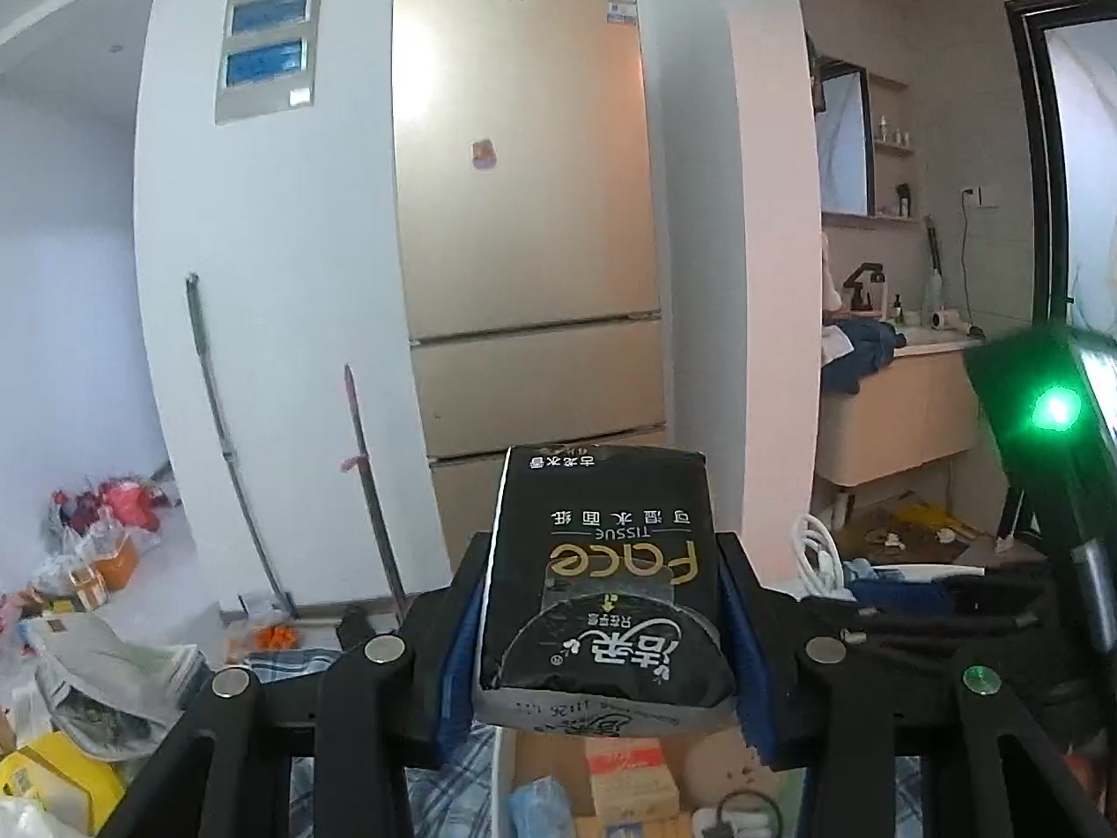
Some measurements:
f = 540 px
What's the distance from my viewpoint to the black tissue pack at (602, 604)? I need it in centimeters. 9.3 cm.
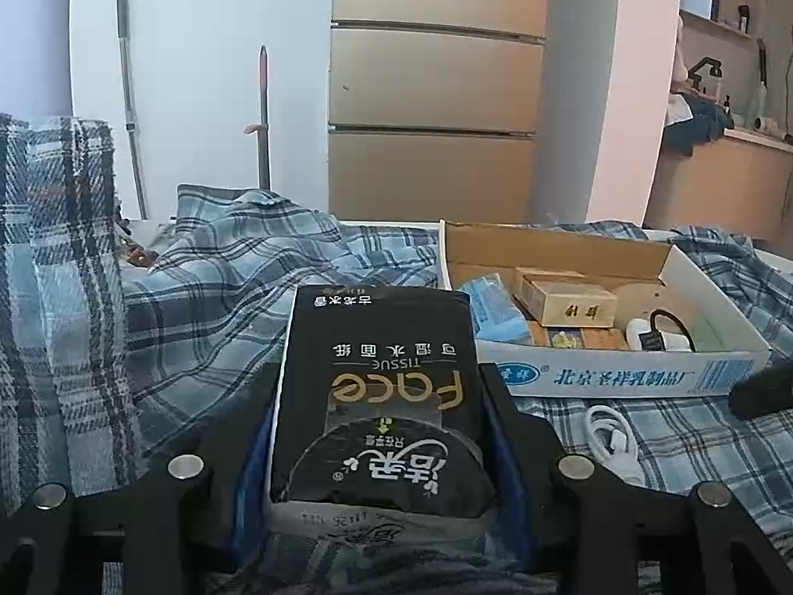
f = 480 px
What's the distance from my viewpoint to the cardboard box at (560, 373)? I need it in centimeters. 26.4 cm.
